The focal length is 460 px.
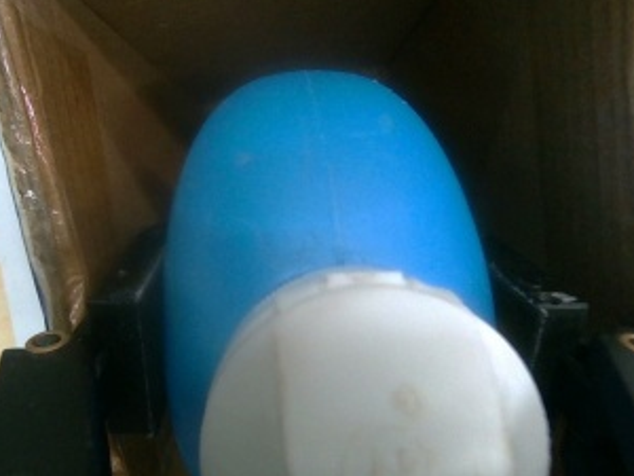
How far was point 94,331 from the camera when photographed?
0.071 m

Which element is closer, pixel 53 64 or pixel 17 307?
pixel 53 64

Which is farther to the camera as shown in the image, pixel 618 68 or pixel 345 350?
pixel 618 68

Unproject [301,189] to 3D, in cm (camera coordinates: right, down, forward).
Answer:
(-0.3, -0.8, 7.6)

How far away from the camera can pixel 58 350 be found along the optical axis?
0.213 ft

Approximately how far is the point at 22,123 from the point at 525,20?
0.344 ft

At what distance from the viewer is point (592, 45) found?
0.289ft

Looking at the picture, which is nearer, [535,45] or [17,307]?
[535,45]

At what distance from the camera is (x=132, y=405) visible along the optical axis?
0.246 feet

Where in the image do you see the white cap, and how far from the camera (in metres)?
[375, 392], 0.054 metres

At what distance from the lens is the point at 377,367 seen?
0.056 metres

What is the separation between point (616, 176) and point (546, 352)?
0.121 ft

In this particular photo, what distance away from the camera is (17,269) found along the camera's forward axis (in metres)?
0.234

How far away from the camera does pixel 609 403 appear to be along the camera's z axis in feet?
0.223

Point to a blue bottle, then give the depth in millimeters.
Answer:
[324,229], 73 millimeters

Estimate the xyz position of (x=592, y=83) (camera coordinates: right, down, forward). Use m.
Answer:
(0.051, -0.029, 0.091)

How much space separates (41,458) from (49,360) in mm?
17

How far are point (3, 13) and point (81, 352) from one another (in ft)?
0.176

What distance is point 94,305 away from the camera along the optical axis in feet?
0.228
